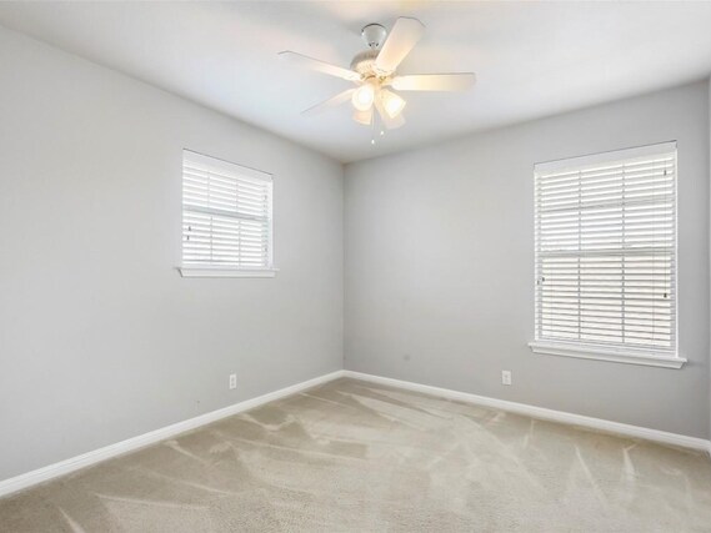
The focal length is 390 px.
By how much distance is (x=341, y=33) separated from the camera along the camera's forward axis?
223cm

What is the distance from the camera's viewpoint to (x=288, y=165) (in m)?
4.02

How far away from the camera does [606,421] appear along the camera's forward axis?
316 cm

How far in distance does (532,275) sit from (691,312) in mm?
1078

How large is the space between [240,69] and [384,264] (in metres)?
2.53

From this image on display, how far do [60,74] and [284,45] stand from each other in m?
1.40

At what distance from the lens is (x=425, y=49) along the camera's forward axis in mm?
2393

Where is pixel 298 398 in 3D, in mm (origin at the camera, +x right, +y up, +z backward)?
(-579, -1320, -3860)

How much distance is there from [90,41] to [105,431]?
247cm

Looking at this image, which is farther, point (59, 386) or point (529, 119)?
point (529, 119)

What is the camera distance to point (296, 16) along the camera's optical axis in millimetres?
2086

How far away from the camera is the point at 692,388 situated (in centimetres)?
289

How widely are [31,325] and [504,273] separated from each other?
3.60 m

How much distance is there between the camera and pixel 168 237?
2.93 metres

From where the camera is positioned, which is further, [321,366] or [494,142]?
[321,366]

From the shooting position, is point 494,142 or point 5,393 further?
point 494,142

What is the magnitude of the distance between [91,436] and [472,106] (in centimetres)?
368

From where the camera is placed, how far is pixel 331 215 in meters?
4.61

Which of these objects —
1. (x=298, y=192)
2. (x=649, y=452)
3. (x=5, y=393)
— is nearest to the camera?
(x=5, y=393)

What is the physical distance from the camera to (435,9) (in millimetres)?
2042

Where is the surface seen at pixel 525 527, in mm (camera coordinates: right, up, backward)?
(835, -1290, -1960)

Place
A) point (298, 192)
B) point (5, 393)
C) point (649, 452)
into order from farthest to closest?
point (298, 192) → point (649, 452) → point (5, 393)

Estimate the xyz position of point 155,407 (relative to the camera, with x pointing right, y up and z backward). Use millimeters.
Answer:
(-1489, -1049, -2833)
